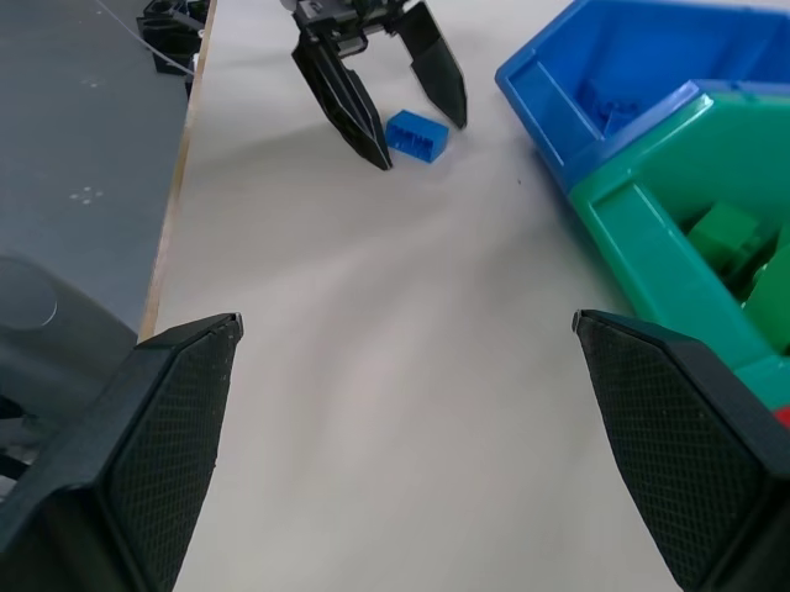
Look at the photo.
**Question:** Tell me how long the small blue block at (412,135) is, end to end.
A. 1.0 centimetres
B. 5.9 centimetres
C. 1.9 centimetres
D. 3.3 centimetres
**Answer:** D.

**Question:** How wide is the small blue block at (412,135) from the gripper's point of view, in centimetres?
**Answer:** 2.1 centimetres

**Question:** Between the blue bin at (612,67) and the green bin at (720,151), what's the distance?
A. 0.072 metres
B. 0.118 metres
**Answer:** B.

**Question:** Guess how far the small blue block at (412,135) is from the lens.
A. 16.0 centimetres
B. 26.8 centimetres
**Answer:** B.

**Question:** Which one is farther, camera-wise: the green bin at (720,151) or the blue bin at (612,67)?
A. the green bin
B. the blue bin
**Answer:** B.

